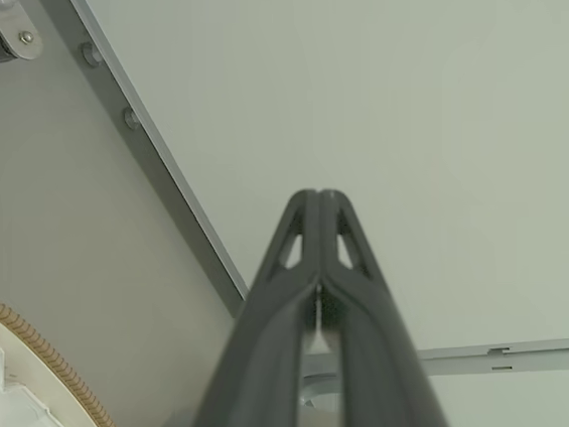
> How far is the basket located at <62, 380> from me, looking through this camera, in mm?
455 mm, roughly.
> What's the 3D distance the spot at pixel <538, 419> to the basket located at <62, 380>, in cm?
About 93.0 cm, straight-line.
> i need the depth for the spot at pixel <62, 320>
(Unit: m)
About 0.632 m from the camera.
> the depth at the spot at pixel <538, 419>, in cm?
98.7 cm from the camera.
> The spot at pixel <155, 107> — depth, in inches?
Approximately 27.7 in.
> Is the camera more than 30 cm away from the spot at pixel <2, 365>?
yes
